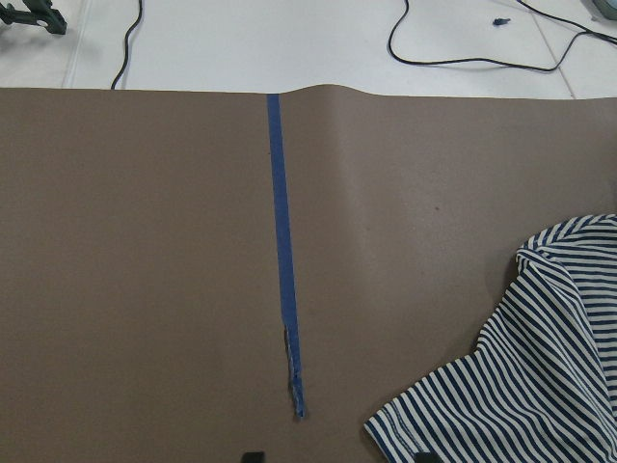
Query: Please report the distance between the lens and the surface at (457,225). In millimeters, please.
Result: 342 millimeters
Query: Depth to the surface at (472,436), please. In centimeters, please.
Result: 26.7 centimeters
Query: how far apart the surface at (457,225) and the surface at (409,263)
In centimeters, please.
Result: 5.5 centimeters
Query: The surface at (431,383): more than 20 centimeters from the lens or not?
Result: yes
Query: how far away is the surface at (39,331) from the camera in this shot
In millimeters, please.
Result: 268 millimeters
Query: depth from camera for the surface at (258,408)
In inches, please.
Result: 10.3 inches
